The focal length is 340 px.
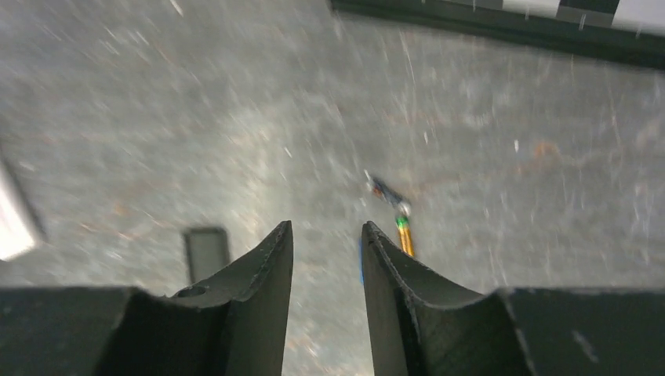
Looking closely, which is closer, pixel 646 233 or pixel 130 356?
pixel 130 356

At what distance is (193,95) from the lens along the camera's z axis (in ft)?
0.995

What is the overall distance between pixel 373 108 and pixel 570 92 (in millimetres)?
154

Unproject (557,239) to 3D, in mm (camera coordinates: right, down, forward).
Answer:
(191, 42, 282)

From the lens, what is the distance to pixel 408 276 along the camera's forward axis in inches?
3.41

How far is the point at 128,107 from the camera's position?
1.027ft

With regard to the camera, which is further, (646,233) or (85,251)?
(85,251)

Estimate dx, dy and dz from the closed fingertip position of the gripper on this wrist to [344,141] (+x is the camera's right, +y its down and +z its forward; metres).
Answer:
(0.014, -0.058, 0.143)

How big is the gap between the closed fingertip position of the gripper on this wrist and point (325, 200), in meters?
0.153

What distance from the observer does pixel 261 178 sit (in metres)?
0.307

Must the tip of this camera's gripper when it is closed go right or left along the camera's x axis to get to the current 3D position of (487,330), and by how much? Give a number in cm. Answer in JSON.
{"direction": "right", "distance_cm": 1.8}

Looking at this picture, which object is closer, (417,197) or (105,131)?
(417,197)

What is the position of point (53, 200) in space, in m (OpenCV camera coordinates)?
(-0.279, 0.011, 0.339)

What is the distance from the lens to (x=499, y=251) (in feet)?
0.950

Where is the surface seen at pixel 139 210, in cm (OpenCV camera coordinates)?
(-18.6, 2.1, 32.8)

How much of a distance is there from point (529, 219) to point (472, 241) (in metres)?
0.050

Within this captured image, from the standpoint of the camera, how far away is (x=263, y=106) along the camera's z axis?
29.6cm

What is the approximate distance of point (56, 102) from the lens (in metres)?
0.322

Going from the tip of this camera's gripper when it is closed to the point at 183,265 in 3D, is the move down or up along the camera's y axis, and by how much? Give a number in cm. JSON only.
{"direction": "down", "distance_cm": 5.8}

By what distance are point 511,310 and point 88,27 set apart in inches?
15.62

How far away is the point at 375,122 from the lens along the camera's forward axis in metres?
0.286

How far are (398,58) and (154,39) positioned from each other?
21.6 centimetres

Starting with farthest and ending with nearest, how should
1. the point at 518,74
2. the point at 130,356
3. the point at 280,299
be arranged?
the point at 518,74, the point at 280,299, the point at 130,356

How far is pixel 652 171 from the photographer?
0.265 meters

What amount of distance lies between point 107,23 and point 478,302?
0.380 m

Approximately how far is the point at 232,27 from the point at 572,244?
34.1 centimetres

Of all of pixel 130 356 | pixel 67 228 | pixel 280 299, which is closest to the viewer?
pixel 130 356
